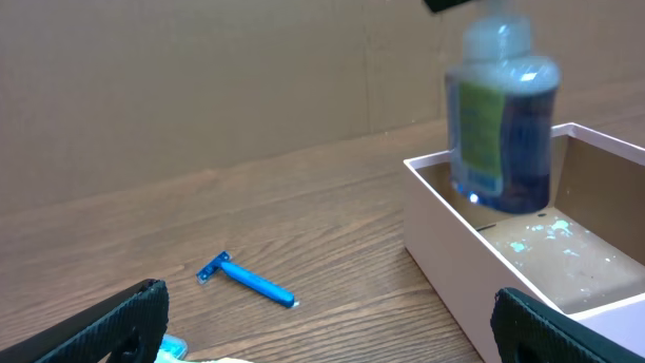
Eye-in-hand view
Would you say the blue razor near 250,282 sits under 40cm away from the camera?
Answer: yes
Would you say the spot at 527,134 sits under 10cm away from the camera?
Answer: no
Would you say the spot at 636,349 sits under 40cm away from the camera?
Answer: yes
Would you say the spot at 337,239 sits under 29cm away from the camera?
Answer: no
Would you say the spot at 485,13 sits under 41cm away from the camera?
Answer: yes
